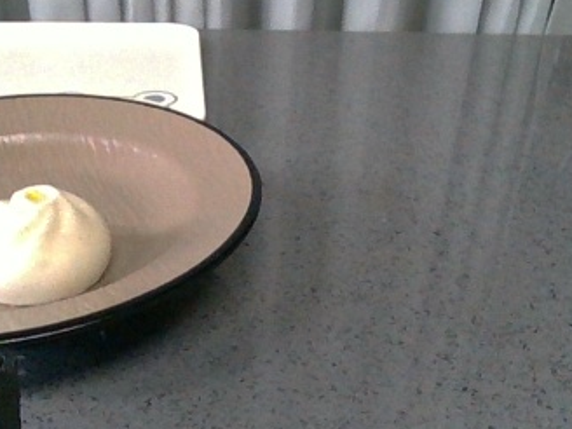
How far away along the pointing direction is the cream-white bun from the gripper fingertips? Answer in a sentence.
For the fingertips to be even with the cream-white bun, the arm must advance 14 cm.
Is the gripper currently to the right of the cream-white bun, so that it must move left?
yes
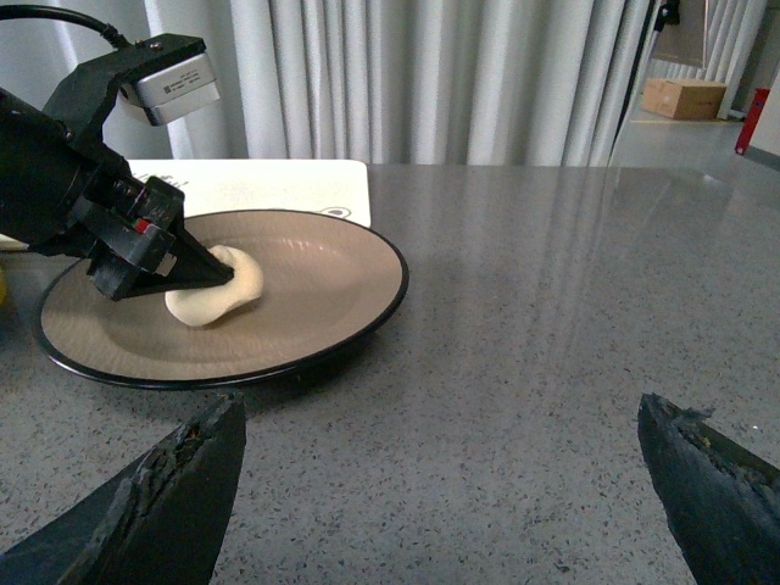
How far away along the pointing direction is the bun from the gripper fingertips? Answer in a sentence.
For the fingertips to be even with the bun, the arm must advance 20 cm.
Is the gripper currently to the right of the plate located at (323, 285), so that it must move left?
yes
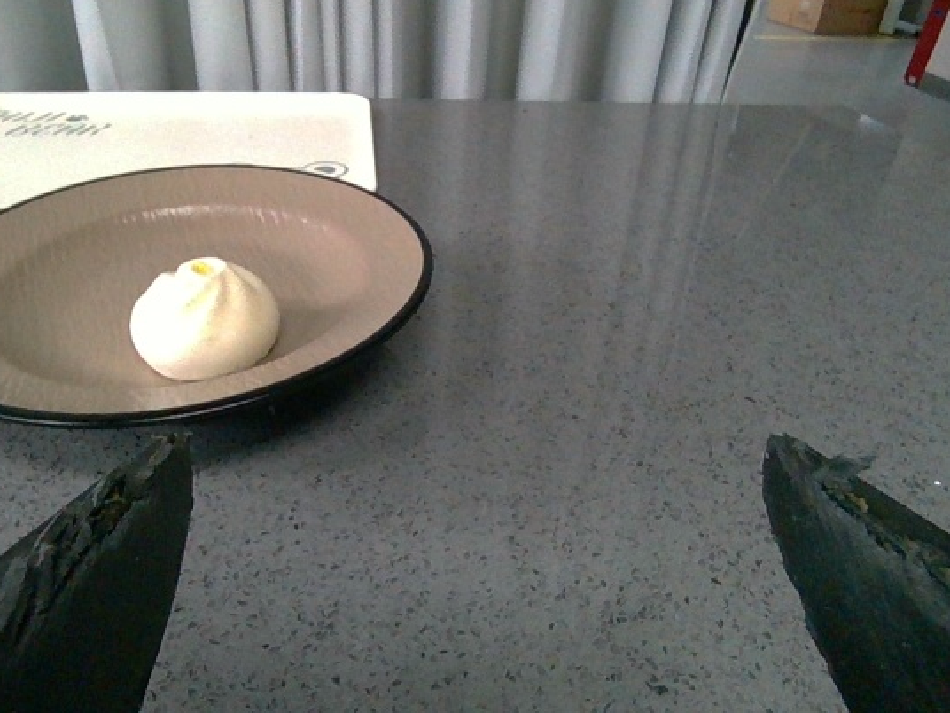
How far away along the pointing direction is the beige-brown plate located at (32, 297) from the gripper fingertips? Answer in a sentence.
For the fingertips to be even with the beige-brown plate, the arm must advance 19 cm.
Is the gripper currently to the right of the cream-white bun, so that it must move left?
yes
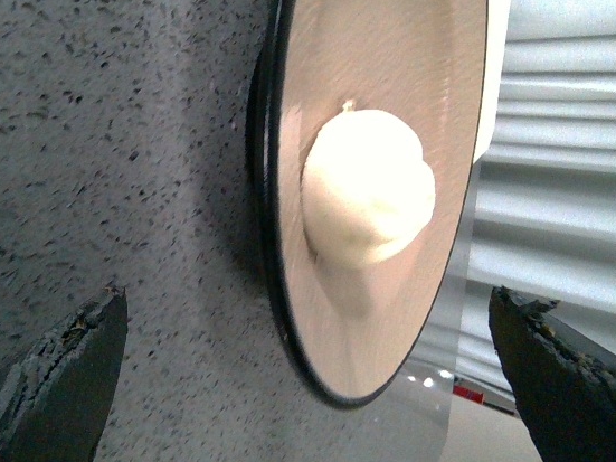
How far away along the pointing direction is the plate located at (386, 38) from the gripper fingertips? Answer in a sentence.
For the fingertips to be even with the plate located at (386, 38), the arm must advance 13 cm.
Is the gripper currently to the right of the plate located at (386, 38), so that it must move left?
no
